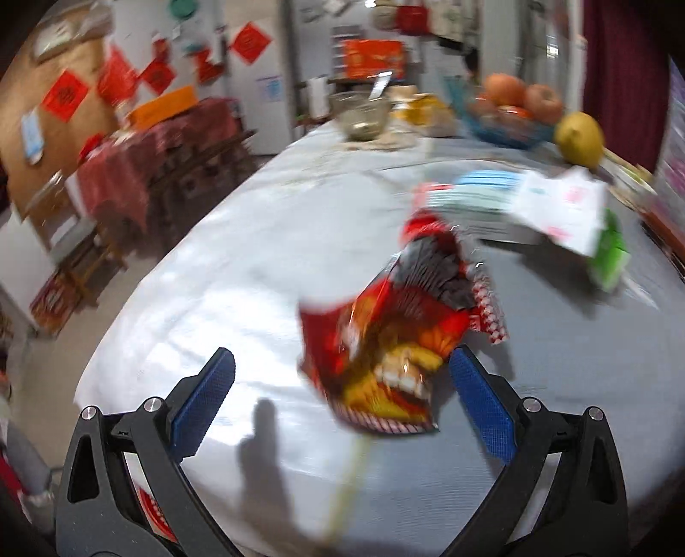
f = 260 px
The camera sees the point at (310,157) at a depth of 13.9 inches.
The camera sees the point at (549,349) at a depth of 4.9 inches.
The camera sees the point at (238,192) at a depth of 11.6 inches.
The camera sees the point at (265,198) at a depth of 10.7 inches.
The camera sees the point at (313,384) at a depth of 4.9 inches.
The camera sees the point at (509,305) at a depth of 6.0 inches.
